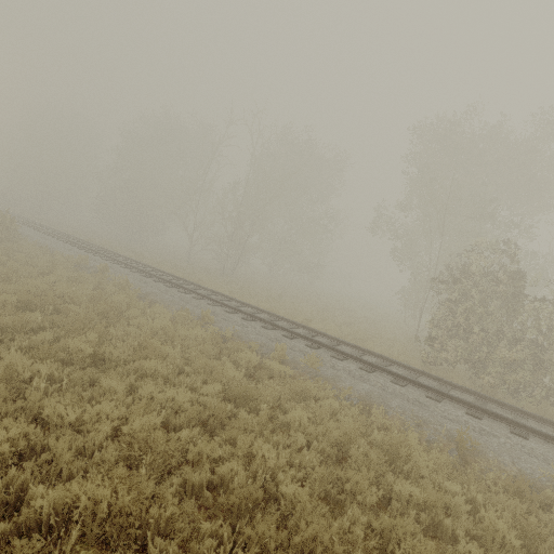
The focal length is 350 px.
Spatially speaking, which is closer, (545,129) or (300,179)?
(545,129)

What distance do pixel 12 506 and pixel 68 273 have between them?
12.4 m

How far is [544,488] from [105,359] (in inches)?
362

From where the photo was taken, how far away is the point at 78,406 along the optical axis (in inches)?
222

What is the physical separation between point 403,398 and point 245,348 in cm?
456

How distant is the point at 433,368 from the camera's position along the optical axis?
48.4 feet

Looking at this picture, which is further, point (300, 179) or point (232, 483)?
point (300, 179)

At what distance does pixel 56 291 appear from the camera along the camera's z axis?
11.2 meters

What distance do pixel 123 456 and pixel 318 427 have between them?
137 inches

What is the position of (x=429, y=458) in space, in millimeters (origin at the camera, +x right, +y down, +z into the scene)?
(2966, 3531, 6593)

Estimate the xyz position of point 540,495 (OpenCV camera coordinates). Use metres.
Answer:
(4.58, 3.79, 5.81)

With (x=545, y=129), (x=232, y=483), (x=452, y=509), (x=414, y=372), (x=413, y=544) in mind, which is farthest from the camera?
(x=545, y=129)

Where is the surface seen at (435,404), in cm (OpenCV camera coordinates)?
(415, 333, 887)

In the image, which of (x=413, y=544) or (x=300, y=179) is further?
(x=300, y=179)

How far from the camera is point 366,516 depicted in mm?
4568

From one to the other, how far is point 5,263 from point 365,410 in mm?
15328

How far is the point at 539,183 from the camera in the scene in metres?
24.0

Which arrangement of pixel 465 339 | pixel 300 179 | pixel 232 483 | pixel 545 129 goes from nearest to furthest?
pixel 232 483 < pixel 465 339 < pixel 545 129 < pixel 300 179

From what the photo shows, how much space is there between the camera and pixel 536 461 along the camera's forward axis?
23.6 feet

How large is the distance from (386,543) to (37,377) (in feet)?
20.4

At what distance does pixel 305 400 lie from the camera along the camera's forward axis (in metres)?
8.52

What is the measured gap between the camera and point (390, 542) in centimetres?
448

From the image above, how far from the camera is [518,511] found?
5307mm
